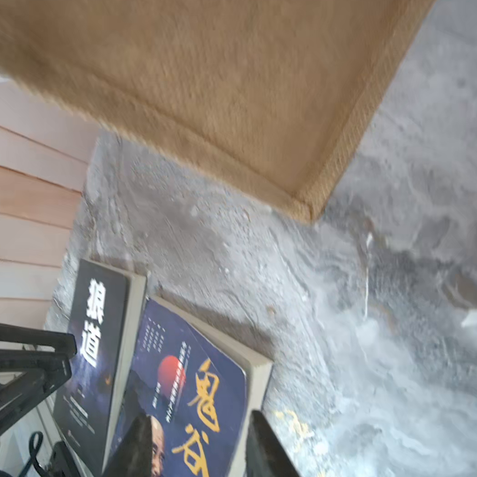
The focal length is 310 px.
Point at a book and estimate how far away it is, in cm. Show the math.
Pixel: (110, 290)
Edge pixels: (76, 456), (114, 268)
Size in the image = sqrt((114 - 76)**2 + (456 - 268)**2) = 192 px
Physical size ~ 22.8 cm
Distance from the camera = focal length * physical size / size in the image = 310 * 22.8 / 192 = 36.8 cm
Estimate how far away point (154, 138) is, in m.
0.128
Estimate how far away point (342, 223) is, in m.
0.203
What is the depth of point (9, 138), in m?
0.449
